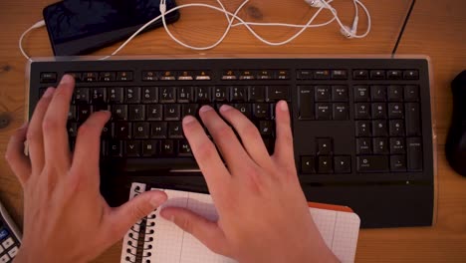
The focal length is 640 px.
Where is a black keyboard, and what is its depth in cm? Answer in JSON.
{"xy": [322, 101], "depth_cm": 71.2}
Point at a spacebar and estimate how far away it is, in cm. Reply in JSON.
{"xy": [159, 164], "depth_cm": 69.9}
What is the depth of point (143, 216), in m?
0.68
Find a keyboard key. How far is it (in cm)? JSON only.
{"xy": [414, 153], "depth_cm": 70.7}
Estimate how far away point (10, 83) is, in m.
0.74
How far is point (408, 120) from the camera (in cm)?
71.1
